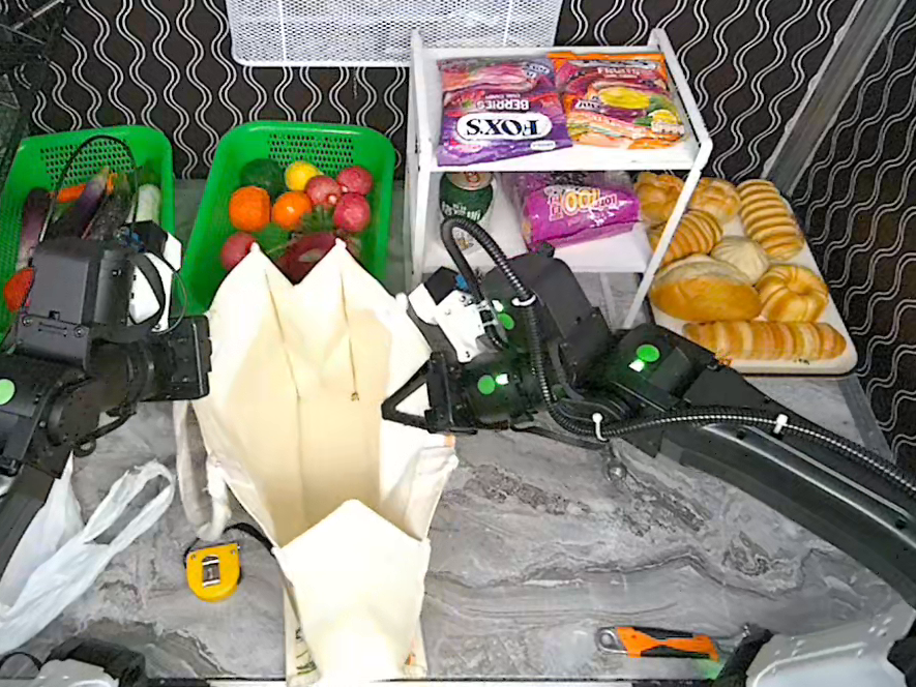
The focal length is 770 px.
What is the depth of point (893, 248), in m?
0.976
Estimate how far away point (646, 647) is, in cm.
80.1
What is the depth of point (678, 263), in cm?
107.2
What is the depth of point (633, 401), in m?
0.519
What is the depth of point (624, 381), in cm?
53.2
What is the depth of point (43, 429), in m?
0.452
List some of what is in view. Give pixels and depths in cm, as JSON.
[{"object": "purple Fox's candy bag", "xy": [485, 108], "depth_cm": 79.4}, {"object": "yellow tape measure", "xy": [214, 571], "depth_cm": 83.9}, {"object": "orange utility knife", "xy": [638, 641], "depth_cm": 80.4}, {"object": "white bread tray", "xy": [839, 366], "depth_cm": 101.3}, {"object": "orange snack bag", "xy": [627, 101], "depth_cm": 79.5}]
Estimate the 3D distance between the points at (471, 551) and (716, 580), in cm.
27.0
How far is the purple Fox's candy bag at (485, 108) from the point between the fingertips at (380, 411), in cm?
32.6
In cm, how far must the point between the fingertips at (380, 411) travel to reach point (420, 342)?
7.5
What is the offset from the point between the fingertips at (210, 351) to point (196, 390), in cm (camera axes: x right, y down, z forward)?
1.0, 2.0, -10.7
